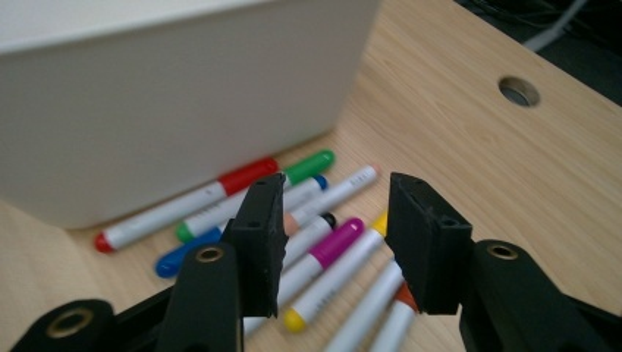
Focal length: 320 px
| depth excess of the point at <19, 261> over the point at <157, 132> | 0.035 m |
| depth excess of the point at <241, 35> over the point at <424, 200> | 0.063 m |
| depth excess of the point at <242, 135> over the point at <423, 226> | 0.138 m |
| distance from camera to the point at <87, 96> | 0.130 m |
